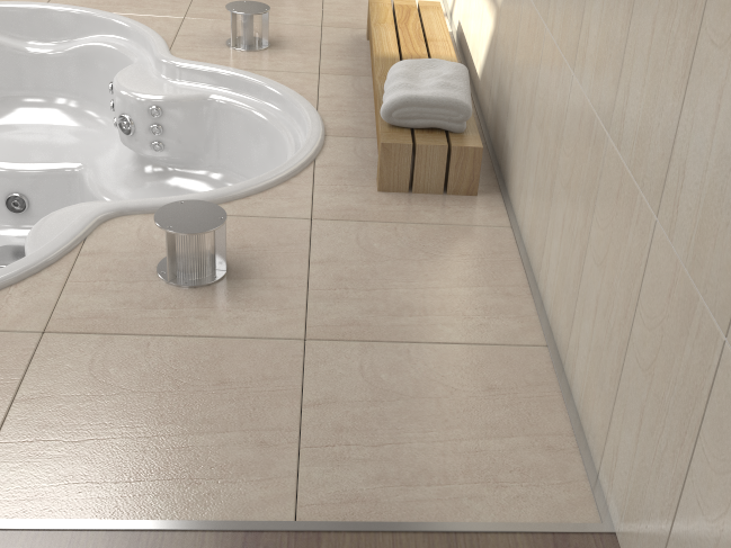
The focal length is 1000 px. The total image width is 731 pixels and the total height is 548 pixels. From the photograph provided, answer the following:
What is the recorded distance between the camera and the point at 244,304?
2.09 meters

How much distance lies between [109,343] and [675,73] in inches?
45.8

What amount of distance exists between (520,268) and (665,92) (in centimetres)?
90

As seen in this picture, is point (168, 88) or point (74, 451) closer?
point (74, 451)

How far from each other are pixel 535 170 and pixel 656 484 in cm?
102

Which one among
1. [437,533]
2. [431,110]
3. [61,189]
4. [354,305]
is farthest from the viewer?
[61,189]

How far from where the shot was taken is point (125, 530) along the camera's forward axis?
5.08 feet

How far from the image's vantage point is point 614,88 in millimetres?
1664

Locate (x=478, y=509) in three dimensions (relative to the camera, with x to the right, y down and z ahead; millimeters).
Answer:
(183, 380, 1618)

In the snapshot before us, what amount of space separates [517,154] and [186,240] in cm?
88

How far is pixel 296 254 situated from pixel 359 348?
38 cm

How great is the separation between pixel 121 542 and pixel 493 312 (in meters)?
0.92

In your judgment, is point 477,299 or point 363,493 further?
point 477,299

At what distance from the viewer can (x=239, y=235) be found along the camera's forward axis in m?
2.33

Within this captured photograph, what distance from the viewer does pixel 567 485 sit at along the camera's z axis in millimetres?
1674

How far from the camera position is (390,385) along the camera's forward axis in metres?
1.88

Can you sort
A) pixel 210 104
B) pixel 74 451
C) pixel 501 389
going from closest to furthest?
pixel 74 451 < pixel 501 389 < pixel 210 104

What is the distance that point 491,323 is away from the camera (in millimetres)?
2079

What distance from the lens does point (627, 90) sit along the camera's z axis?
1588 millimetres

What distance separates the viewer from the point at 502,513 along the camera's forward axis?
1.61 meters

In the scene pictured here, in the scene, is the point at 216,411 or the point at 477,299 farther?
the point at 477,299

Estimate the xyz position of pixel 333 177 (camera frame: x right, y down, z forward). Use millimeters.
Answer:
(-82, -254, 2623)

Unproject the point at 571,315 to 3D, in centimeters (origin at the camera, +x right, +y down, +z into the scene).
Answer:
(40, 8, 190)
